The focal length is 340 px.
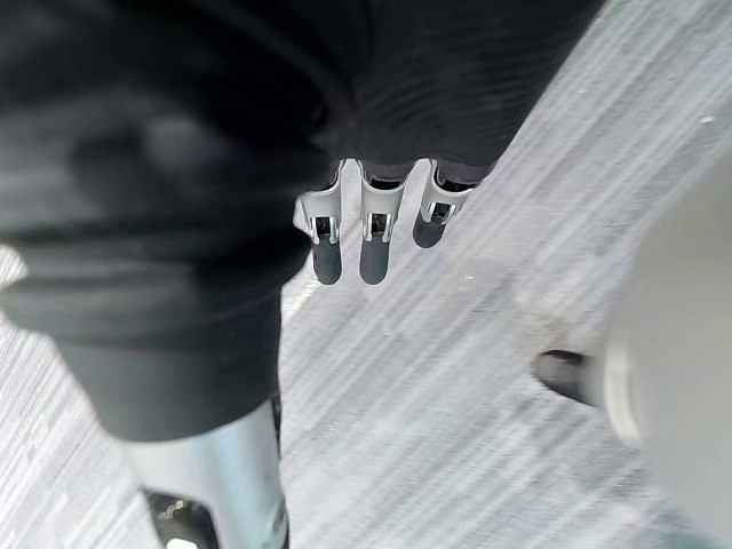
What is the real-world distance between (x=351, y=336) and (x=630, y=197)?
0.48m

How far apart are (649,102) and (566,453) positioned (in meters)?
0.52

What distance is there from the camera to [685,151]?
1.525 ft

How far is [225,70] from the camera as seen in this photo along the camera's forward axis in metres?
0.04

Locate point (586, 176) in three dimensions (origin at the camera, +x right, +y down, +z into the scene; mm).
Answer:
(341, -165, 511)

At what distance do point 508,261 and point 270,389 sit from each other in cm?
54.9

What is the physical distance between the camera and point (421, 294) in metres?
0.60

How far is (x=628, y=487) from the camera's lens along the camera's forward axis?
467 millimetres

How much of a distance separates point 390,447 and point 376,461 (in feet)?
0.12

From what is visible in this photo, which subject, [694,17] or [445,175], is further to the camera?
[694,17]

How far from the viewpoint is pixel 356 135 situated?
7.3 centimetres

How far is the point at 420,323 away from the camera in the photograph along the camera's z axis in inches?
23.55

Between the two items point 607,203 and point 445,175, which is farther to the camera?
point 607,203

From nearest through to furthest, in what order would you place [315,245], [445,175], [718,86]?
[445,175] < [315,245] < [718,86]

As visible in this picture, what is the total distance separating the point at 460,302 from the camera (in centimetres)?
57.2

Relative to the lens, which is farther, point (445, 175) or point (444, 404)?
point (444, 404)

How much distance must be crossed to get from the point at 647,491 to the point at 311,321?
0.58m

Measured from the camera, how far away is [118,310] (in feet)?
0.16

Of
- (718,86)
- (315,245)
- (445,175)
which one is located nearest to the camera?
(445,175)

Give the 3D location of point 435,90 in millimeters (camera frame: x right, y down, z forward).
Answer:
(15, -37, 65)

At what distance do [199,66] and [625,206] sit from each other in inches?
23.96

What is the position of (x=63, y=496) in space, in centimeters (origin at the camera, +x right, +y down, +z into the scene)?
(-94.8, 67.8, 109.4)

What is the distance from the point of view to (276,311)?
65 millimetres
